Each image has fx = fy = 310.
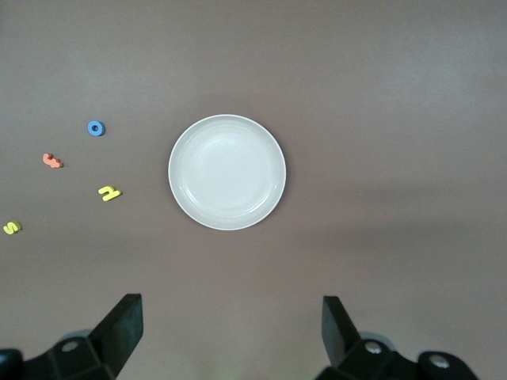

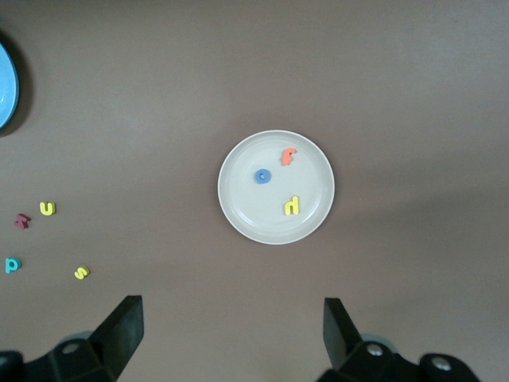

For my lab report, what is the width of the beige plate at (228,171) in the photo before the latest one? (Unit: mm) around 199 millimeters
